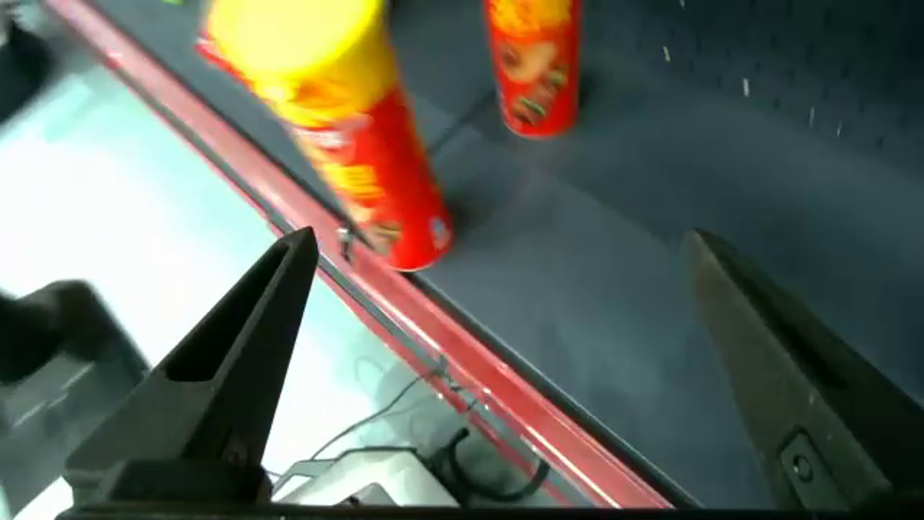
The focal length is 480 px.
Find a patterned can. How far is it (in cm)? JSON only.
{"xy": [534, 26], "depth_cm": 31.1}
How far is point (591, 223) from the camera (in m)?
0.363
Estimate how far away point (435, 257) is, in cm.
36.8
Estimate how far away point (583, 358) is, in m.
0.319
